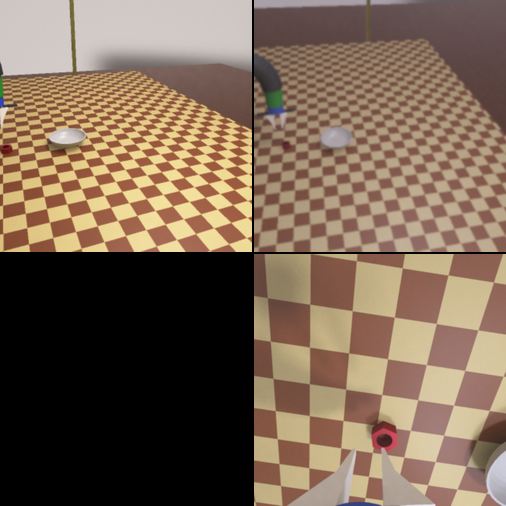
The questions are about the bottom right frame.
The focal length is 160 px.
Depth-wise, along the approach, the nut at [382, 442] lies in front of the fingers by 2.5 inches.
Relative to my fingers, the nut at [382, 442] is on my right.
